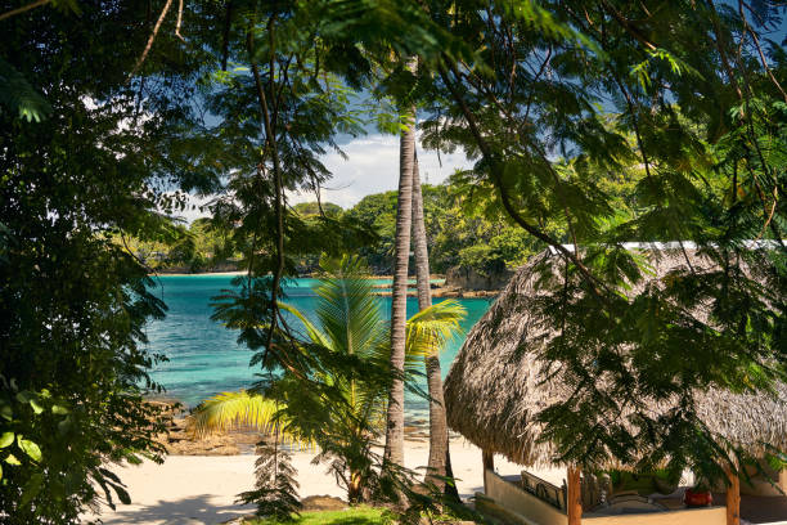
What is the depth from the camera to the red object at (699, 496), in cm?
694.5
